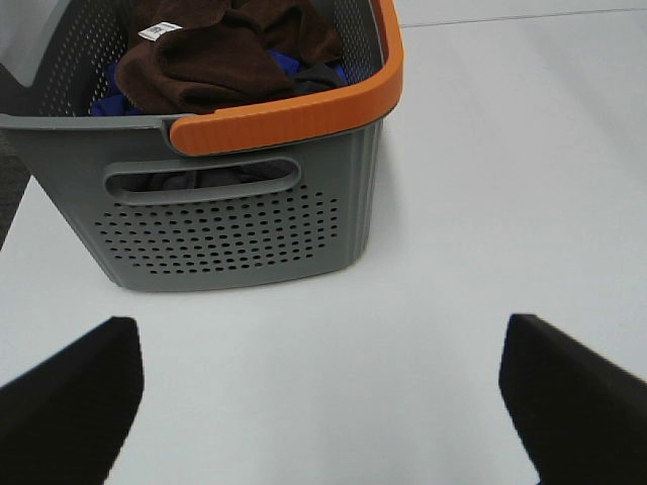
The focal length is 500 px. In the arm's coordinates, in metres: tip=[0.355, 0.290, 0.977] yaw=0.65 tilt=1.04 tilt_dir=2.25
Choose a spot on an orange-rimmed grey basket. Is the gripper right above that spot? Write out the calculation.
Orange-rimmed grey basket: pixel (234, 232)
Spot straight below the gripper: below the picture
Gap right in the picture ~ -0.069 m
Gap up in the picture ~ 0.168 m
Picture right, in the arm's axes = (cos(yaw), sin(yaw)) = (cos(0.65), sin(0.65)) = (0.796, 0.605)
Picture up, in the arm's axes = (-sin(yaw), cos(yaw)) = (-0.605, 0.796)
Move = gap right * picture right + gap up * picture up = -0.069 * (0.796, 0.605) + 0.168 * (-0.605, 0.796) = (-0.157, 0.092) m
Target = tip + move = (0.355, 0.290) + (-0.157, 0.092) = (0.198, 0.382) m
Distance to move = sqrt((-0.157)**2 + 0.092**2) = 0.182 m
Lined up (within 0.02 m)? 0.182 >= 0.02, so no
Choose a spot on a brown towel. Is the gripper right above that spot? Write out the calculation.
Brown towel: pixel (213, 61)
Spot straight below the gripper: below the picture
Gap right in the picture ~ -0.094 m
Gap up in the picture ~ 0.315 m
Picture right, in the arm's axes = (cos(yaw), sin(yaw)) = (cos(0.65), sin(0.65)) = (0.796, 0.605)
Picture up, in the arm's axes = (-sin(yaw), cos(yaw)) = (-0.605, 0.796)
Move = gap right * picture right + gap up * picture up = -0.094 * (0.796, 0.605) + 0.315 * (-0.605, 0.796) = (-0.265, 0.194) m
Target = tip + move = (0.355, 0.290) + (-0.265, 0.194) = (0.090, 0.484) m
Distance to move = sqrt((-0.265)**2 + 0.194**2) = 0.328 m
Lined up (within 0.02 m)? 0.328 >= 0.02, so no
